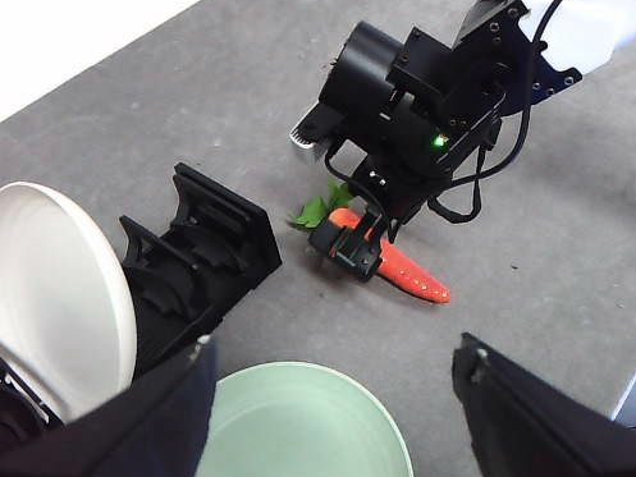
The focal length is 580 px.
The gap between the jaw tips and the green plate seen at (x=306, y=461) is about 348 mm.
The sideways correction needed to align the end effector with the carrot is 57 mm right.
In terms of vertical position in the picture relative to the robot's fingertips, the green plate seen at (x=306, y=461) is further down.
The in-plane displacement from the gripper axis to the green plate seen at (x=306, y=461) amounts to 23 mm left and 246 mm down.
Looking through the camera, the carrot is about 526 mm away.
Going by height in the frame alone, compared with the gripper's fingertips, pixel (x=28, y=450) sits lower.
